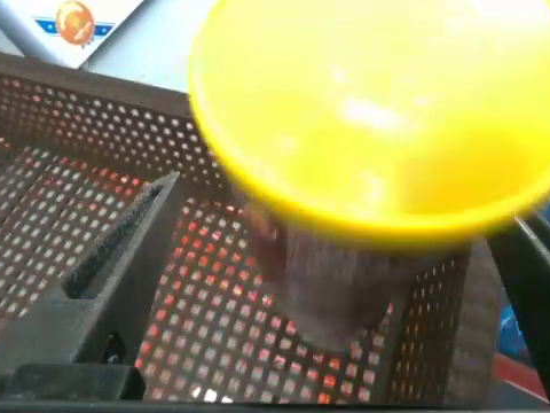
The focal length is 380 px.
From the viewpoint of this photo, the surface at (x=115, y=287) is 86 millimetres away.
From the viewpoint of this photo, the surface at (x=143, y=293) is 101 millimetres away.
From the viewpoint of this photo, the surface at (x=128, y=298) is 92 millimetres away.
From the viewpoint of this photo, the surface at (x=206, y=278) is 275 millimetres away.
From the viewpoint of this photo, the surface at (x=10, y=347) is 72 millimetres away.
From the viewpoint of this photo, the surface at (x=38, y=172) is 334 millimetres away.
